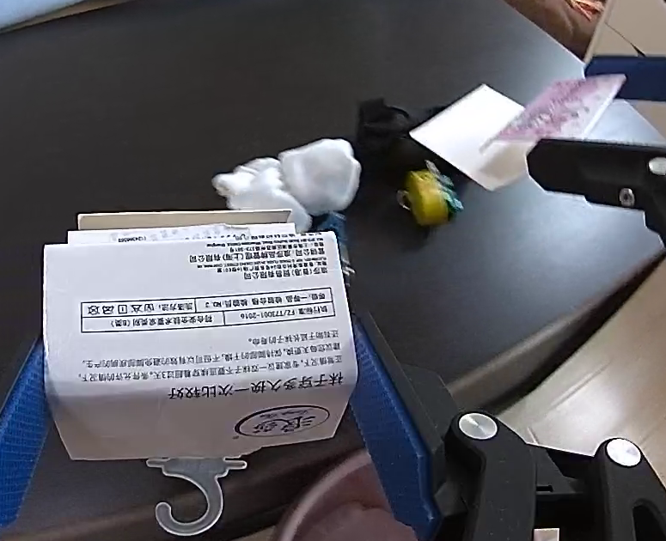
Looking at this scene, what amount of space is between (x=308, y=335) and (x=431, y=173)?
194mm

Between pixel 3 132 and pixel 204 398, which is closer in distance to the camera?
pixel 204 398

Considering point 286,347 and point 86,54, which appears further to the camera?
point 86,54

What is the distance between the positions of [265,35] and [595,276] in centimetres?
29.4

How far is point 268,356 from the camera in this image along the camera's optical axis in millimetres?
107

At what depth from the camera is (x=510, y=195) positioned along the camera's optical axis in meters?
0.311

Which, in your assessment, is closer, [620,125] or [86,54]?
[86,54]

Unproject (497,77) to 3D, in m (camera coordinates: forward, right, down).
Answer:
(0.386, 0.136, -0.144)

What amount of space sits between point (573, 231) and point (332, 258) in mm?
238

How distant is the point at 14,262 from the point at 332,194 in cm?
16.5

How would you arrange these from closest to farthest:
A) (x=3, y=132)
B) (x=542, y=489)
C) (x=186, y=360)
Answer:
(x=542, y=489), (x=186, y=360), (x=3, y=132)

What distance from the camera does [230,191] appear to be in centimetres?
24.7

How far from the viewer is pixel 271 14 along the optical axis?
0.402m

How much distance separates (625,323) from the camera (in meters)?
0.754

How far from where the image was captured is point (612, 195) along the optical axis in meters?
0.136

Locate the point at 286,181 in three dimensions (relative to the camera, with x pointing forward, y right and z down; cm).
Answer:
(25.0, -2.2, -4.2)

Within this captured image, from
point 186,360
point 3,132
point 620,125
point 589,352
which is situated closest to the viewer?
point 186,360

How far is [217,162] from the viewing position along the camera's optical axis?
0.964 ft

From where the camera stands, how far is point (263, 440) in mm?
123

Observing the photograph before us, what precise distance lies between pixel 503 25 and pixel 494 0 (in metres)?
0.055

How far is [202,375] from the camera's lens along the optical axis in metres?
0.102

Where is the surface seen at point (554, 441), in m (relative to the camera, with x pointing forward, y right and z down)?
(0.633, 0.300, 0.228)

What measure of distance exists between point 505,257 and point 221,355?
0.215 metres
